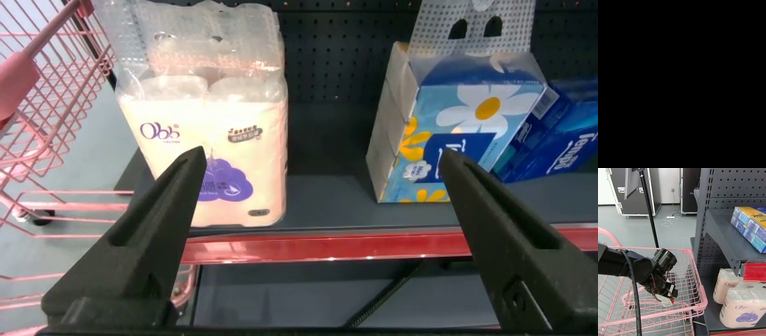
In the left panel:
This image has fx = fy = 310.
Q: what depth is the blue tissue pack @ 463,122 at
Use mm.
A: Looks like 313 millimeters.
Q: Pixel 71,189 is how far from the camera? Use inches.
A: 41.9 inches.
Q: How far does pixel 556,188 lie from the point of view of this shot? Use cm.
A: 44.5 centimeters, roughly.
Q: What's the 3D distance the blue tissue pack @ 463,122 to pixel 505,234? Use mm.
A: They're about 263 millimeters apart.
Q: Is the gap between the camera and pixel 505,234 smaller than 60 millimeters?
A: Nope
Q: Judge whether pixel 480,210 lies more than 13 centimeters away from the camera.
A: Nope
